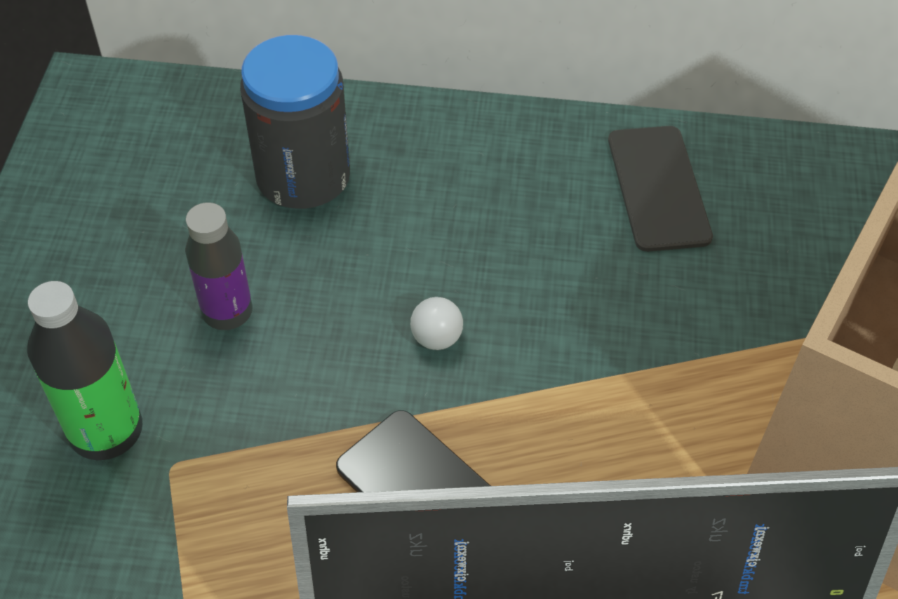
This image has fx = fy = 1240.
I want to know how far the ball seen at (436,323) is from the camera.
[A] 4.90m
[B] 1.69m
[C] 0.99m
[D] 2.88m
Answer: [C]
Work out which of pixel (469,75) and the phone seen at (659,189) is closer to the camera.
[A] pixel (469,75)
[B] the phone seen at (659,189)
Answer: [B]
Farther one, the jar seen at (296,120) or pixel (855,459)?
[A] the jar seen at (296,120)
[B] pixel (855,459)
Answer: [A]
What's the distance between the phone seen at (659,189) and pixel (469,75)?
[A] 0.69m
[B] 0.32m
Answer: [B]
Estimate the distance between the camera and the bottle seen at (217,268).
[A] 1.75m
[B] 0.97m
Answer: [B]
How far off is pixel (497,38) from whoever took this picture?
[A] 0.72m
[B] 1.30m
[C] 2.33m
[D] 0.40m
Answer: [B]
